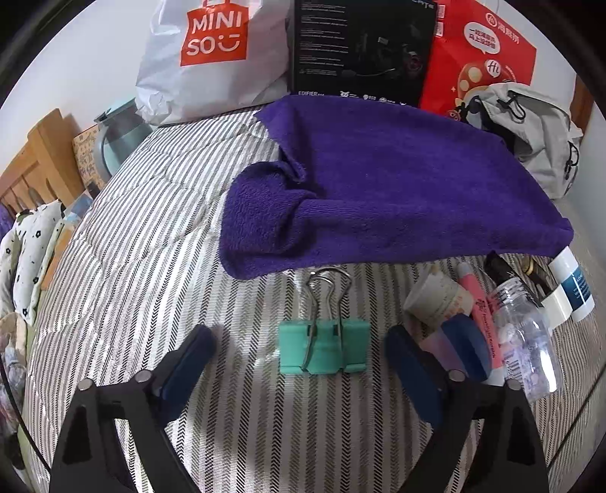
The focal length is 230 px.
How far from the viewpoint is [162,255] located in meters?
0.144

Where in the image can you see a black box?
[360, 49]

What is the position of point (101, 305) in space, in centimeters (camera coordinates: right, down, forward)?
(-14.2, 3.0, 12.0)

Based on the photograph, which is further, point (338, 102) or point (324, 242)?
point (338, 102)

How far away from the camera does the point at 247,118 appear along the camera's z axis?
0.898 feet

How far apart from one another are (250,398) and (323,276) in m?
0.079

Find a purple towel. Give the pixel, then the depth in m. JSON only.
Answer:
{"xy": [379, 182], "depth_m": 0.179}

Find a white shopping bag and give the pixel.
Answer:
[212, 57]

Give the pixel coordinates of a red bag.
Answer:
(481, 53)

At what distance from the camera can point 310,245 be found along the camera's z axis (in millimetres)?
126

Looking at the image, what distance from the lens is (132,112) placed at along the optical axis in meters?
0.256

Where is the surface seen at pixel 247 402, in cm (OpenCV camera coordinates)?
(-2.5, 6.7, 9.5)

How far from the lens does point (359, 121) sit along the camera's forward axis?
0.772 feet

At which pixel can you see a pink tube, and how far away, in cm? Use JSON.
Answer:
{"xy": [481, 315], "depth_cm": 10.6}

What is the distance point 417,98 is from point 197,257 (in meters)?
0.395

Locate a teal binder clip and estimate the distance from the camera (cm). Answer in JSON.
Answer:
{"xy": [323, 347], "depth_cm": 9.9}

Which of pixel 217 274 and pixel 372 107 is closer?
pixel 217 274

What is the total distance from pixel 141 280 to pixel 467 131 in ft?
1.378

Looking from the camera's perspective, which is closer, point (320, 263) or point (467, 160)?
point (320, 263)

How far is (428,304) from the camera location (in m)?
0.100

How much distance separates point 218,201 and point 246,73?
20.7cm

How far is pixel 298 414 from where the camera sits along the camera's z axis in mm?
93

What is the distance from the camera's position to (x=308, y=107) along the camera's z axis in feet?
0.740
